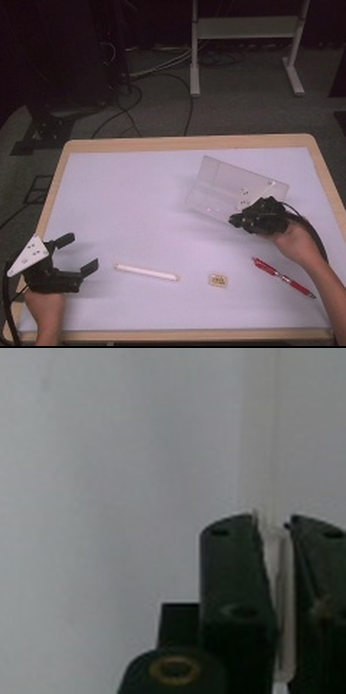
What's the depth of the surface at 77,416 in this frame, in inches?
Answer:
Relative to the camera, the surface at 77,416 sits at a depth of 6.8in.
Does the surface at 236,651 appear deeper in the image than the surface at 259,493? True or false?
Answer:
false
Determine whether the surface at 4,540 is positioned at a distance of less than 4in from the camera. True or false?
Answer:
false
I'm trying to tell which is farther from the camera, the surface at 109,358 or the surface at 318,589.
Answer:
Of the surface at 109,358 and the surface at 318,589, the one farther from the camera is the surface at 109,358.
Could you work out the distance between the surface at 153,393 and the surface at 236,651, in inches?
Answer:
The Euclidean distance from the surface at 153,393 to the surface at 236,651 measures 5.0in.
What's the camera depth reading for the surface at 153,393, in inches?
Answer:
From the viewpoint of this photo, the surface at 153,393 is 7.0in away.
